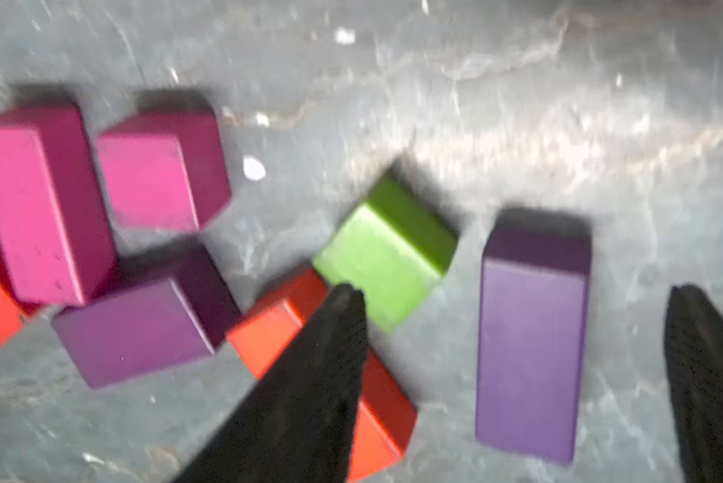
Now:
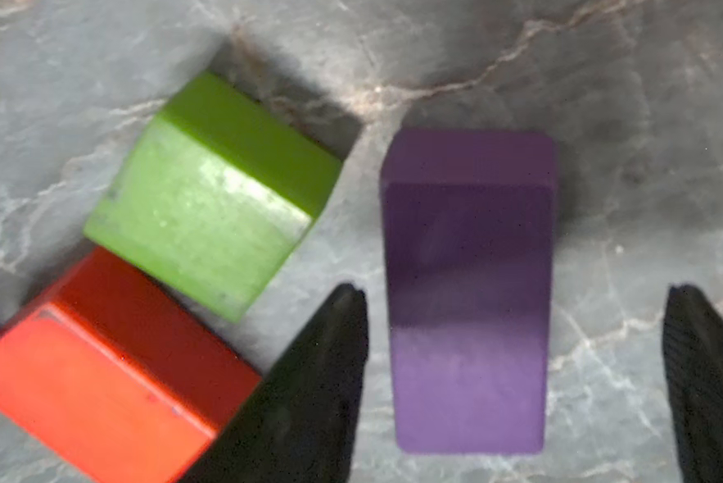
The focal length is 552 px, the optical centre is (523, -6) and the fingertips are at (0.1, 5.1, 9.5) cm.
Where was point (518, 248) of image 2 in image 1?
[564, 314]
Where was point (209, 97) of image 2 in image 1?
[386, 191]
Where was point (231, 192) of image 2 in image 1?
[395, 251]
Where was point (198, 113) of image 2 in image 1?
[382, 202]
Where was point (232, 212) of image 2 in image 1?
[394, 264]
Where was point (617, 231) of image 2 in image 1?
[634, 317]
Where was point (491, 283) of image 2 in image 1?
[545, 335]
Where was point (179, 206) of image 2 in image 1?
[366, 256]
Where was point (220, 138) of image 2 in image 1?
[393, 220]
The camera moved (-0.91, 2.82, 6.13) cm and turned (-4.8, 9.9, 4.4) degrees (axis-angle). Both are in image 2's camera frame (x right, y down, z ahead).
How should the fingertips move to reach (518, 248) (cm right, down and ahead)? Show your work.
Match in image 1: (564, 314)
Lens distortion: small, but non-square pixels can throw off triangulation
Estimated depth ≈ 8.8 cm
Right of the camera ≈ -0.1 cm
Down from the camera ≈ 3.8 cm
Offset = (right, down, depth) - fingertips = (-0.1, 3.8, 8.8) - (0.1, 5.1, 9.5) = (-0.2, -1.3, -0.7) cm
Between the fingers? maybe
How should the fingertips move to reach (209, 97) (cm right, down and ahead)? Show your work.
Match in image 1: (386, 191)
Lens distortion: small
With the camera's turn undone = (386, 191) rotated by (4.8, -9.9, -4.4) degrees = (299, 164)
Shift in x = 299 - 209 = 90 px
Pixels from centre = 299 - 523 = -224 px
Depth = (focal length · move right - pixels from centre · move ahead) / shift = (552 · (-0.91) - (-224) · 6.13) / 90 = (-502.32 - (-1373.12)) / 90 = 870.8 / 90 = 9.7 cm
Right of the camera = (x - centre x) · depth / focal length = (209 - 523) · 9.7 / 552 = -5.5 cm
Down from the camera = (y - centre y) · depth / focal length = (97 - (-6)) · 9.7 / 552 = 1.8 cm
Offset = (right, down, depth) - fingertips = (-5.5, 1.8, 9.7) - (0.1, 5.1, 9.5) = (-5.6, -3.3, 0.2) cm
Between the fingers? no
